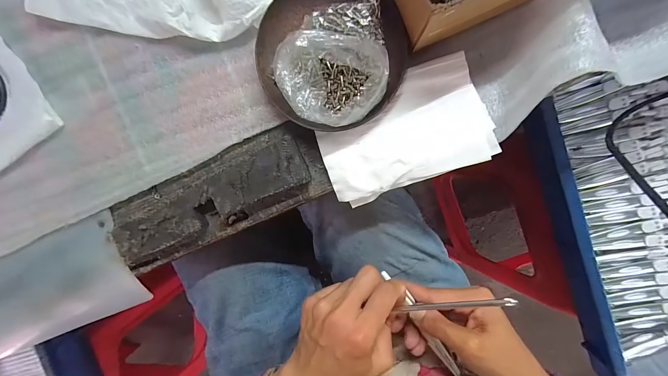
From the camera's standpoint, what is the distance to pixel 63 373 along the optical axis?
1.292 feet

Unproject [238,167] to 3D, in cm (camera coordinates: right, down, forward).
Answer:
(-7.9, -1.7, 24.9)

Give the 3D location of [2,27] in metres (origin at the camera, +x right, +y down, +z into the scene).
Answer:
(-0.291, -0.141, 0.263)

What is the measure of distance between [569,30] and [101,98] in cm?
37.5

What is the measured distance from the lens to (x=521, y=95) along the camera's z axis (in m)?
0.23

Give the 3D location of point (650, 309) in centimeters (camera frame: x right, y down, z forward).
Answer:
(41.1, 15.7, 39.0)

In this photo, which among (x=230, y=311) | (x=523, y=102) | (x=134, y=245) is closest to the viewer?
(x=523, y=102)

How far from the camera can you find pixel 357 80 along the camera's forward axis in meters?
0.24

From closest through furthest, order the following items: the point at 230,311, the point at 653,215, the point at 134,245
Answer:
1. the point at 134,245
2. the point at 230,311
3. the point at 653,215

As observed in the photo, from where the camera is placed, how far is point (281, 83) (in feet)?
0.72

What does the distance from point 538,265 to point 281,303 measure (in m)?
0.40

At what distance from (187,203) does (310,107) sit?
13.1cm

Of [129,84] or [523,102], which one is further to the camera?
[129,84]

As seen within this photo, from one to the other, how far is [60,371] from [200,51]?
1.480ft

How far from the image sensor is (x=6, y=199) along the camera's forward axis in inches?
10.74

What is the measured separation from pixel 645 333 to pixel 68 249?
0.68 m

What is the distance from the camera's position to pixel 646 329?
393 mm

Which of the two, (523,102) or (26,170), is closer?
(523,102)

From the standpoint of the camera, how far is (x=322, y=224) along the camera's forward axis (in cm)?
32.3

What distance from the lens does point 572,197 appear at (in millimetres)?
333

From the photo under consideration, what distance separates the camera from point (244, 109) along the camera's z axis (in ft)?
0.86

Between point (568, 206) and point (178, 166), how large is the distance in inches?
16.15

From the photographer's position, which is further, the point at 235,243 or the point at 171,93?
the point at 235,243
